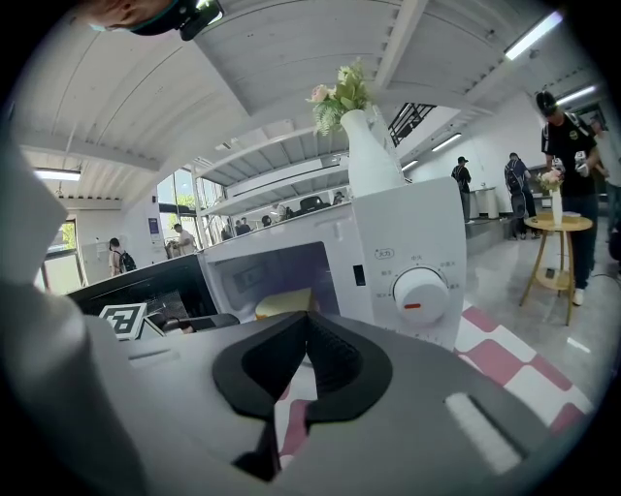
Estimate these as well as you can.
**Question:** What's farther from the viewpoint: the yellowish block @ 284,302 or the control dial @ 421,294? Reply in plain English.
**Answer:** In terms of distance to the camera, between the yellowish block @ 284,302 and the control dial @ 421,294 the larger belongs to the yellowish block.

**Question:** What's farther from the viewpoint: the spot at pixel 330,108 or the spot at pixel 249,139? Reply in plain English.
**Answer:** In terms of distance to the camera, between the spot at pixel 330,108 and the spot at pixel 249,139 the larger belongs to the spot at pixel 249,139.

**Question:** What's farther from the viewpoint: the spot at pixel 309,201 or the spot at pixel 190,287? Reply in plain English.
**Answer:** In terms of distance to the camera, between the spot at pixel 309,201 and the spot at pixel 190,287 the larger belongs to the spot at pixel 309,201.

**Question:** What's farther from the viewpoint: the spot at pixel 220,208 or the spot at pixel 287,258? Reply in plain English.
**Answer:** In terms of distance to the camera, between the spot at pixel 220,208 and the spot at pixel 287,258 the larger belongs to the spot at pixel 220,208.

**Question:** Tell me how far it is between the spot at pixel 287,258 and the control dial @ 421,294. Reply in plain English.
**Answer:** A string stretched from the spot at pixel 287,258 to the control dial @ 421,294 would measure 44.7 cm.

**Question:** Camera-to-spot at pixel 350,333 range? Reply in plain English.
**Answer:** The distance from the camera to the spot at pixel 350,333 comes out to 7.3 cm.

**Question:** If you measured straight from the yellowish block @ 284,302 to the spot at pixel 309,201 with a ruler, what would you get? Reply in plain English.
**Answer:** In the real scene, the yellowish block @ 284,302 and the spot at pixel 309,201 are separated by 172.5 cm, point to point.

